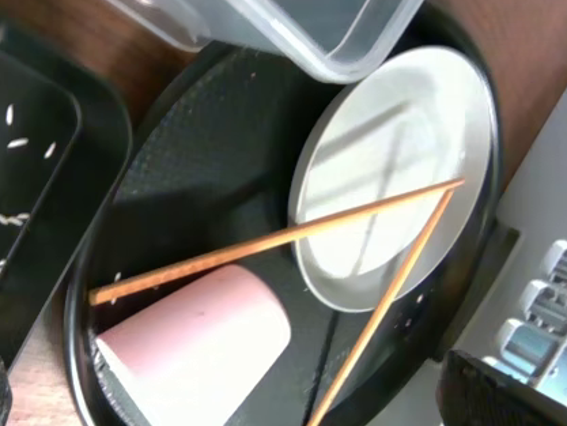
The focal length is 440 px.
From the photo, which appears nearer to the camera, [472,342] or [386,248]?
[386,248]

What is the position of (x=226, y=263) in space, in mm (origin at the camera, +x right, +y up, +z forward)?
(-35, -30, 264)

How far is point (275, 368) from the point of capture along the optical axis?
0.334 meters

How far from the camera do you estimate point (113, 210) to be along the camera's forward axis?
21.2 cm

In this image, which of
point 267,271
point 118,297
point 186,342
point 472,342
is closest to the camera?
point 186,342

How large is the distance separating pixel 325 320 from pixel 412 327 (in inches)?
4.86

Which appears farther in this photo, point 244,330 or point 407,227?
point 407,227

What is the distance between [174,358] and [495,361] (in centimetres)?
32.8

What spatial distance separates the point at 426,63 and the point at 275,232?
0.145m

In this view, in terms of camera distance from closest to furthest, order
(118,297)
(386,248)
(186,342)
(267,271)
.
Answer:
(186,342)
(118,297)
(267,271)
(386,248)

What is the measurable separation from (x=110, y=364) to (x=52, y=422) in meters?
0.073

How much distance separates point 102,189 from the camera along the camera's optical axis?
0.549 ft

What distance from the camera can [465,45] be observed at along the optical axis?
302mm

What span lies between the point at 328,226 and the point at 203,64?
0.130 meters

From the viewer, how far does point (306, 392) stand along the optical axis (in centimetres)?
37.0

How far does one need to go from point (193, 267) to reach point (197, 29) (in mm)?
119

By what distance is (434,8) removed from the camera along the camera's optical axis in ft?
0.896

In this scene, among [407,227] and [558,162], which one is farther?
[558,162]

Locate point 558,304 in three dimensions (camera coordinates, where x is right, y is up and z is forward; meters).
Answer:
(0.233, -0.079, 0.408)

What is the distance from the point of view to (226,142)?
240mm

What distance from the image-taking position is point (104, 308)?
0.226 metres

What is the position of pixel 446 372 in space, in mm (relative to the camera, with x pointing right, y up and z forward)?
(34, -34, 97)

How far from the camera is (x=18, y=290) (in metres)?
0.180
